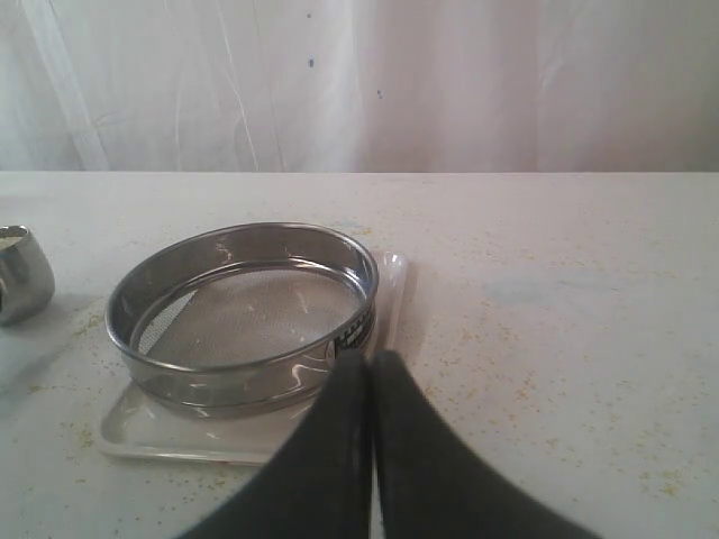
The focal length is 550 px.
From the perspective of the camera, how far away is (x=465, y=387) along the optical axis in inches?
14.90

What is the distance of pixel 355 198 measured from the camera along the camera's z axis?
0.707 m

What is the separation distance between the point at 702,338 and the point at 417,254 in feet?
0.821

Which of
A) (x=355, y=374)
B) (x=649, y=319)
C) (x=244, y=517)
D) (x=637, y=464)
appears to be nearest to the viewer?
(x=244, y=517)

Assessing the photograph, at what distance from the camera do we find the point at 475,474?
71mm

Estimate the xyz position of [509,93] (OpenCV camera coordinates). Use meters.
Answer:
(0.202, -0.203, 0.744)

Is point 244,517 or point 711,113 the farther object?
point 711,113

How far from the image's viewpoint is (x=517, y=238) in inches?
22.13

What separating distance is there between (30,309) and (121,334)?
0.550 ft

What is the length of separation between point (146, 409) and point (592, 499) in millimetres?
290

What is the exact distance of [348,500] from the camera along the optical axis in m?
0.066

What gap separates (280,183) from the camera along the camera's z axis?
0.785m

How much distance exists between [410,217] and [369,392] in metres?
0.547

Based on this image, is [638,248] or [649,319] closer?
[649,319]

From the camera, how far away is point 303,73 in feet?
2.660

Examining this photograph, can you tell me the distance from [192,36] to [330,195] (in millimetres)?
340

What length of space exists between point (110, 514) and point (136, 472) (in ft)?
0.098

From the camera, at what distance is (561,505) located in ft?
0.962

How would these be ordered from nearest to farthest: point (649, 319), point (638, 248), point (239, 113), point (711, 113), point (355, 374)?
point (355, 374), point (649, 319), point (638, 248), point (711, 113), point (239, 113)

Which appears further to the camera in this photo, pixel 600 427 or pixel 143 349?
pixel 143 349

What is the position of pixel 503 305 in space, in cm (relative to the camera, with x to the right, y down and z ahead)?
(12.1, 5.0, 45.9)

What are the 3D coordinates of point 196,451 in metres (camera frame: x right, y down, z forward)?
(-0.102, 0.130, 0.351)

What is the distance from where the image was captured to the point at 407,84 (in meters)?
0.775
